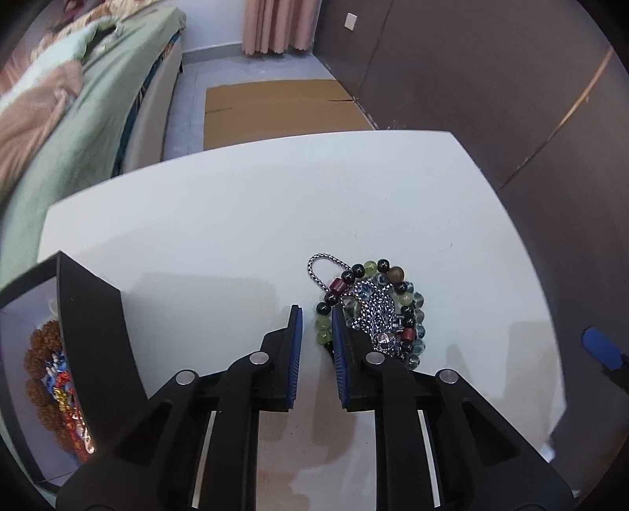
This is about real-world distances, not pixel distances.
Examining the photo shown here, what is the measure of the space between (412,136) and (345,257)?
0.159 meters

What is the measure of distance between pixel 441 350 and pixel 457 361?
0.017 m

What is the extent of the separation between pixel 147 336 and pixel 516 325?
0.883 ft

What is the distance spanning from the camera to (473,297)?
0.493 feet

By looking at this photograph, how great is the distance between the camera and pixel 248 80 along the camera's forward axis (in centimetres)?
96.8

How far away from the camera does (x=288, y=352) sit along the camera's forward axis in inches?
3.22

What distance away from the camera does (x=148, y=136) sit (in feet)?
1.504

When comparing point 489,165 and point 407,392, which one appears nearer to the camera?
point 407,392

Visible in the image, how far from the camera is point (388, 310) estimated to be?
0.129 m

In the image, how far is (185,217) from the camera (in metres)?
0.141

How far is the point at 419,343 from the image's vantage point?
0.127 metres

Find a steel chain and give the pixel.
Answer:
[377,307]

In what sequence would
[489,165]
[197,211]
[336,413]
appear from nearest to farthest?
[336,413]
[197,211]
[489,165]

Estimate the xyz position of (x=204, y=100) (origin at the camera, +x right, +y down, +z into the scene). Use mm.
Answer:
(-503, -690, 861)

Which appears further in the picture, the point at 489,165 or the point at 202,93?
the point at 202,93

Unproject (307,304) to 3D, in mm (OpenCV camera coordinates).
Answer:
(-4, 29, 132)

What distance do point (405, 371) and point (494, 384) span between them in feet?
0.437

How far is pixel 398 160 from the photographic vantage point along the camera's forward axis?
0.630 ft
